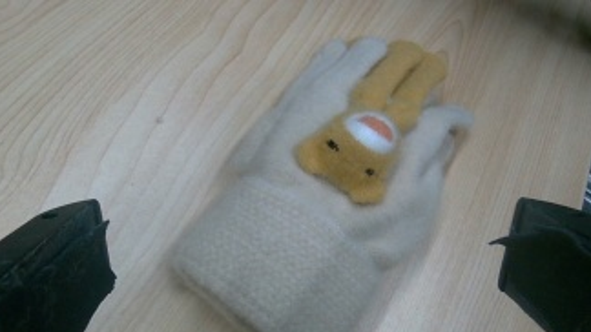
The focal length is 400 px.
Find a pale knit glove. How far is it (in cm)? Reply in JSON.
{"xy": [287, 252], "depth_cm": 15.3}
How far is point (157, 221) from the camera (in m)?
0.186
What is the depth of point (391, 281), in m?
0.194
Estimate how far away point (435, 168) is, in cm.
19.4
